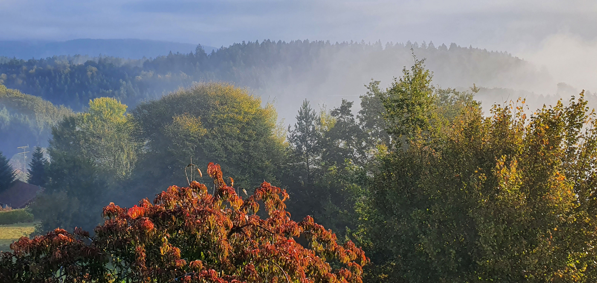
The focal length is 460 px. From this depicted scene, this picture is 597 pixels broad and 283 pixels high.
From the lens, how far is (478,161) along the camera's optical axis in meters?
14.3

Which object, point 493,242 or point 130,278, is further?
point 493,242

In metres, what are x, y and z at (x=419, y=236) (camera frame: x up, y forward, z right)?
(-2.88, 14.42, 3.63)

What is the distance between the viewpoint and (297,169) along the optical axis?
38.8 meters

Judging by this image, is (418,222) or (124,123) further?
(124,123)

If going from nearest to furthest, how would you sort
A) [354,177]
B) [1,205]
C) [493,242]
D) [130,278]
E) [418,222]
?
[130,278]
[493,242]
[418,222]
[354,177]
[1,205]

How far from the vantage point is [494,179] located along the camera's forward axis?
43.7ft

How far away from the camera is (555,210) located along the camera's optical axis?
12.3 m

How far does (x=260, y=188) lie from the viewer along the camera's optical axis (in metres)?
8.26

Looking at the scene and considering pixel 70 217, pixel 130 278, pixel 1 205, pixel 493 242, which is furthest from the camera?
pixel 1 205

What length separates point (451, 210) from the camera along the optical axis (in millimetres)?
14416

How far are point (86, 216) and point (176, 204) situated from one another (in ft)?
127

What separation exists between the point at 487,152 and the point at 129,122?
164 ft

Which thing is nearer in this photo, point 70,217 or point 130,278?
point 130,278

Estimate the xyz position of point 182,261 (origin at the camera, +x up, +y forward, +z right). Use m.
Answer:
(-1.66, 6.38, -1.62)

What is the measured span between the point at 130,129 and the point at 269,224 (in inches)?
2103

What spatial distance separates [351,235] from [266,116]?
20350 millimetres

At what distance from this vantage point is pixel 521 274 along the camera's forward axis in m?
12.6

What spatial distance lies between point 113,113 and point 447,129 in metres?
63.1

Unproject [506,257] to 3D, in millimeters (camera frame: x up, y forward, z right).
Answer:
(-2973, 12435, 5343)

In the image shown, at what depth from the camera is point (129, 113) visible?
205 ft

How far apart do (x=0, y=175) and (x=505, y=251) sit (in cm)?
6344

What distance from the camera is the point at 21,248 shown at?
262 inches
